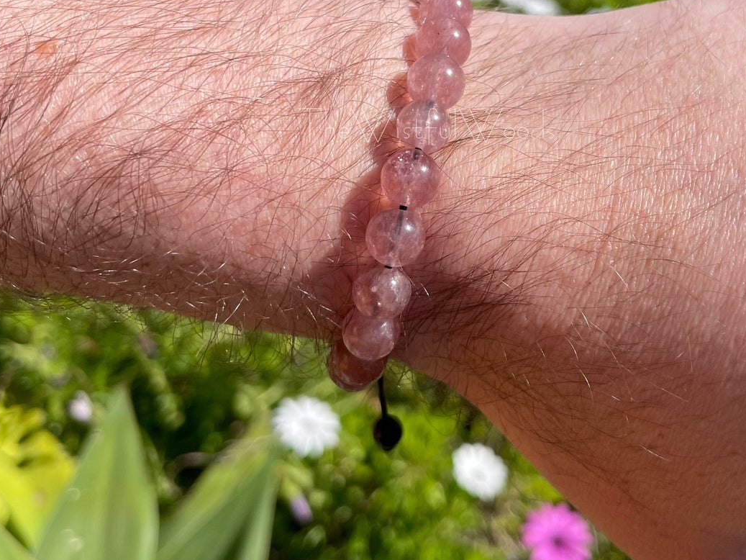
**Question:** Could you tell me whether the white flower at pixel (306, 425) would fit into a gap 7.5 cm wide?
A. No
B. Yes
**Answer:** B

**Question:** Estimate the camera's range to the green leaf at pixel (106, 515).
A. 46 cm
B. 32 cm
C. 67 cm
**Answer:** C

